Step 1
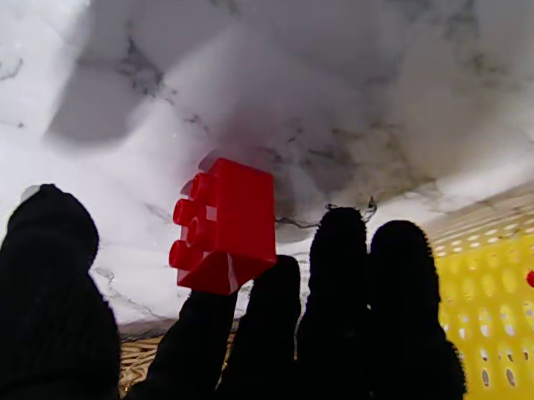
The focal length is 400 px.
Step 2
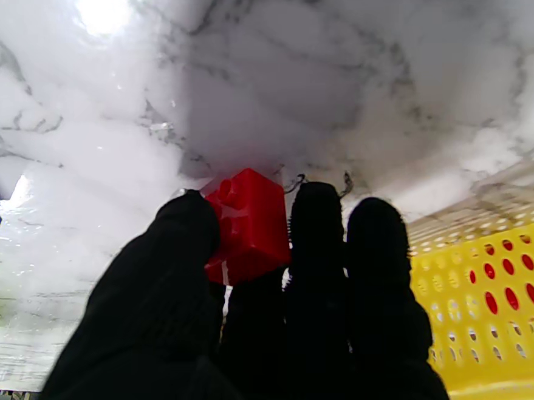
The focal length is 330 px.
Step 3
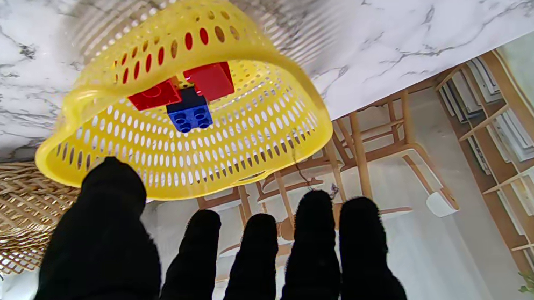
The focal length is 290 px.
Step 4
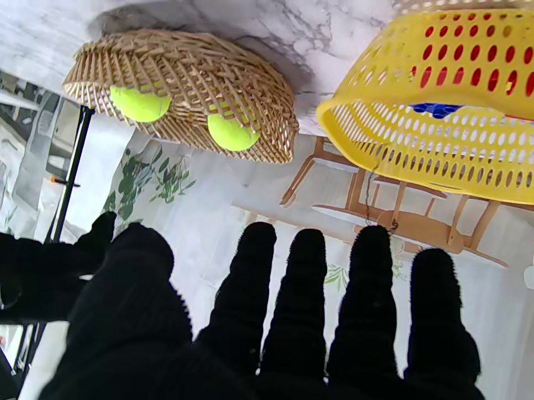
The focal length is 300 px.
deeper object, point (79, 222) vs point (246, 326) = point (79, 222)
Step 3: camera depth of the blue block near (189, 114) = 22.8 cm
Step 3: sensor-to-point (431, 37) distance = 26.6 cm
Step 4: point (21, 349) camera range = 129.1 cm
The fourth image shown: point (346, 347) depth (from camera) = 10.2 cm
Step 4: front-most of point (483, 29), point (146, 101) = point (483, 29)
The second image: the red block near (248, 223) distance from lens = 10.4 cm
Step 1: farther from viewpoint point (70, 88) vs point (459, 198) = point (459, 198)
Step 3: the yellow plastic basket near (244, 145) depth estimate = 26.7 cm
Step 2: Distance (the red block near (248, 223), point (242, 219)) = 0.3 cm
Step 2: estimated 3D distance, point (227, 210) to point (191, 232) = 3.1 cm
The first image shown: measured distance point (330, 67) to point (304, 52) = 0.8 cm
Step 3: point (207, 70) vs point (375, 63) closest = point (207, 70)
